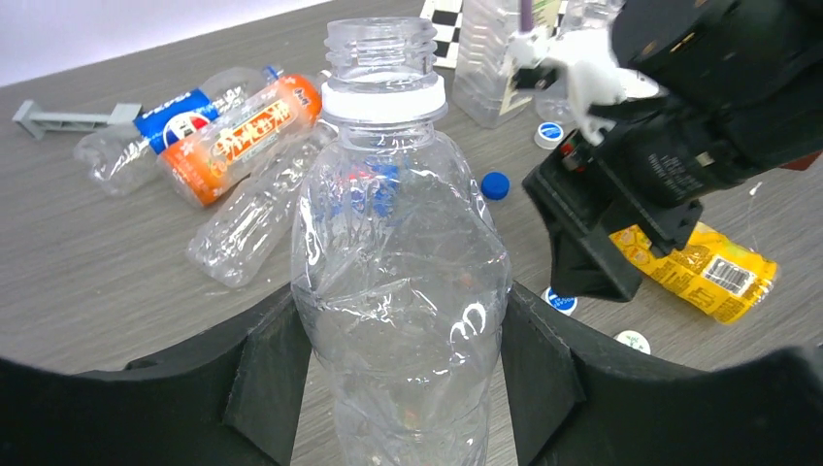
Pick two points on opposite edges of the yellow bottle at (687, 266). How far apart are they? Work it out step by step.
Actual span ≈ 6.7 cm
Edge pixels: (674, 293), (709, 227)
Span in pixels = √((709 − 674)² + (293 − 227)²) = 75 px
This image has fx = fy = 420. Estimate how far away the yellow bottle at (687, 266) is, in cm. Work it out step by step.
Distance = focal length × actual span ÷ span in pixels = 420 × 6.7 ÷ 75 = 37.5 cm
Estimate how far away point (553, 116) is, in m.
0.519
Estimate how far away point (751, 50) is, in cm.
15.1
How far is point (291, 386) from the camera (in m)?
0.117
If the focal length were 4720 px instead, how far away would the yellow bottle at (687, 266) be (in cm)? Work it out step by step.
Distance = focal length × actual span ÷ span in pixels = 4720 × 6.7 ÷ 75 = 421.7 cm
